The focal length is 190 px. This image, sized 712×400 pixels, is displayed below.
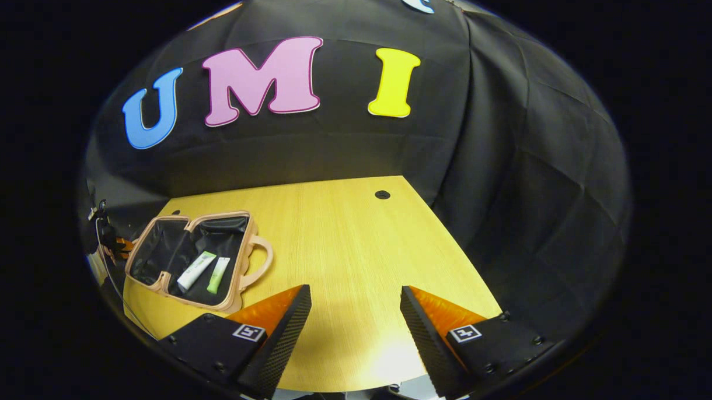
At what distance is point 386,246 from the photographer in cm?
47.8

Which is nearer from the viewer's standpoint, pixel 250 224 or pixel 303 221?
pixel 250 224

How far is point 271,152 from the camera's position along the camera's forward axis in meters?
0.579

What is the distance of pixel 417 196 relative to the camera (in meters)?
0.717

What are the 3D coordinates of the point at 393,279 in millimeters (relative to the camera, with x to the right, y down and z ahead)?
(85, 202, 384)

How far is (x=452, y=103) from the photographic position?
616mm

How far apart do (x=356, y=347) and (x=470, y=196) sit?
33.58 inches

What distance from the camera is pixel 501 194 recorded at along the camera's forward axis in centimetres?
67.2

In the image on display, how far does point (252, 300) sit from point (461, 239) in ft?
3.309

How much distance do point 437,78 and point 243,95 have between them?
681 millimetres

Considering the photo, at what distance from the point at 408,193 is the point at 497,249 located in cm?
58.9

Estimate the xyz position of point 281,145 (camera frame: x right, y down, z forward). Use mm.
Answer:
(-250, -211, 571)

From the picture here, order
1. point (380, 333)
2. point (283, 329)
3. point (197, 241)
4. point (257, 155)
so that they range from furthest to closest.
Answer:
point (257, 155)
point (197, 241)
point (380, 333)
point (283, 329)

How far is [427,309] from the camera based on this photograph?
0.098m

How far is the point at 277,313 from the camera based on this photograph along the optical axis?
92 mm

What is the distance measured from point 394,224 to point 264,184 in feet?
1.690

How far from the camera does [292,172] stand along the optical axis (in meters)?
0.667

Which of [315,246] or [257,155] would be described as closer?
[315,246]

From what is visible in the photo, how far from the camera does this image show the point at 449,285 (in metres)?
0.357

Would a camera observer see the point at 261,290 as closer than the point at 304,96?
Yes

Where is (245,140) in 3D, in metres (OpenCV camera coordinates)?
(-0.360, -0.230, 0.512)

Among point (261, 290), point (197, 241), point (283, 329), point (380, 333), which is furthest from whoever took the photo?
point (197, 241)

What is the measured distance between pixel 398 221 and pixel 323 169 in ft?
1.153
